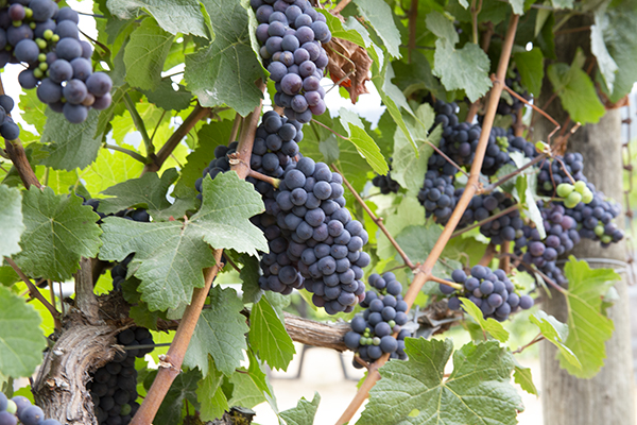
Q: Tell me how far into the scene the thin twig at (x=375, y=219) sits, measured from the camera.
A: The camera is separated from the thin twig at (x=375, y=219) by 0.602 m.
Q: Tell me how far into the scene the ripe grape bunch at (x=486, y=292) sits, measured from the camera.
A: The camera is separated from the ripe grape bunch at (x=486, y=292) by 0.611 m.
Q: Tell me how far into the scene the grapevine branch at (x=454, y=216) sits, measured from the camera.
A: The camera is separated from the grapevine branch at (x=454, y=216) by 0.637 m.
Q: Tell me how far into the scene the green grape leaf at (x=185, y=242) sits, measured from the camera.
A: The camera is separated from the green grape leaf at (x=185, y=242) by 0.441 m.
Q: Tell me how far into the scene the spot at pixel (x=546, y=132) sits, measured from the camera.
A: The camera is separated from the spot at pixel (x=546, y=132) by 0.811 m.
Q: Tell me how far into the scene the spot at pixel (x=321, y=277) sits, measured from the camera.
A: The camera is separated from the spot at pixel (x=321, y=277) by 0.471 m.
